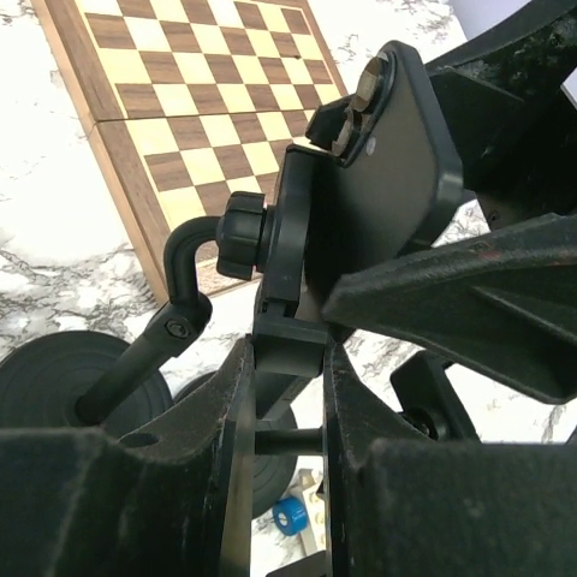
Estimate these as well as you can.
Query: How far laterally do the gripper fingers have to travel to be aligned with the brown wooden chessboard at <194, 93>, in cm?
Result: 9.3 cm left
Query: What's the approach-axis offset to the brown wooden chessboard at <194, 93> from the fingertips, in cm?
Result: Approximately 30.0 cm
